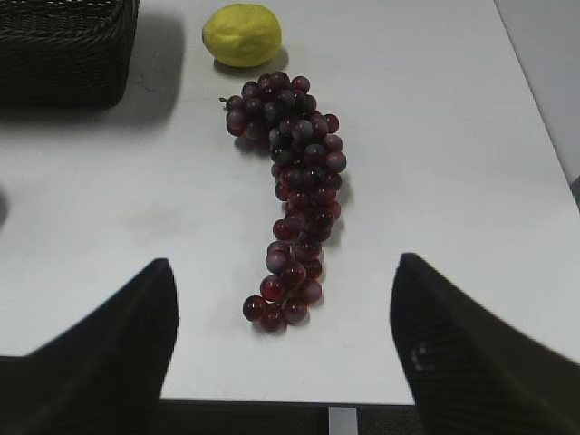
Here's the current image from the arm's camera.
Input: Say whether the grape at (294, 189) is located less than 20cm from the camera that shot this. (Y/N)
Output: N
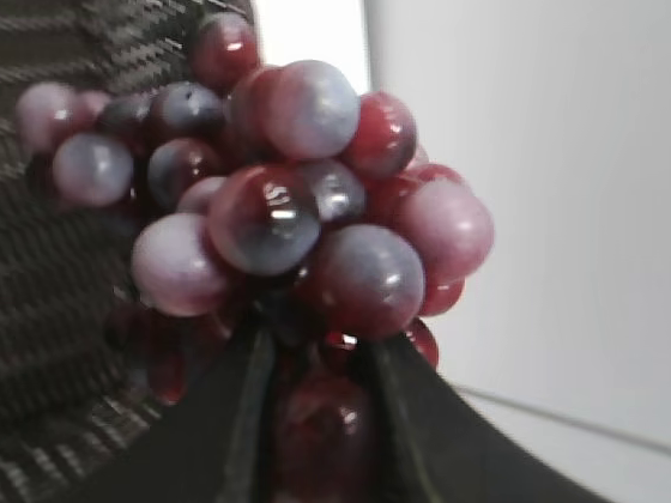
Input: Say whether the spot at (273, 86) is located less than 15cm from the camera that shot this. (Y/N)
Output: Y
